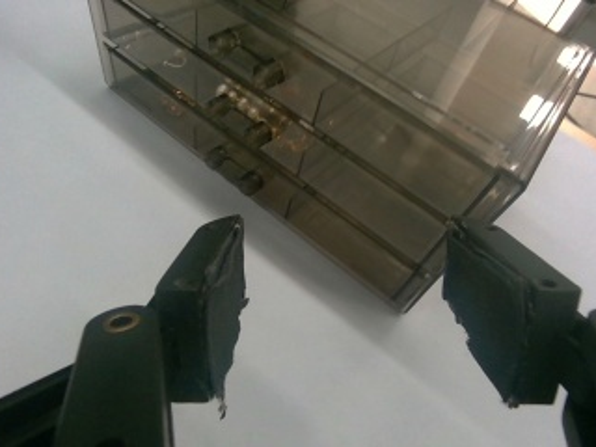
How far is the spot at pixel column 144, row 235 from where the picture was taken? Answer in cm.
21.2 cm

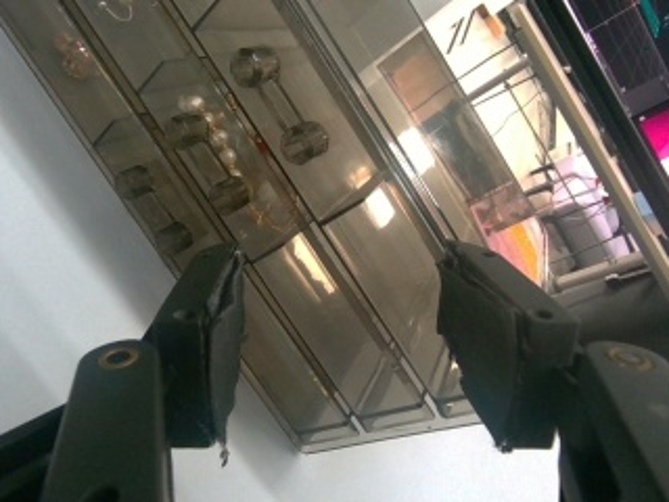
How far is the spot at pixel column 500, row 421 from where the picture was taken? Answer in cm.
8.0 cm

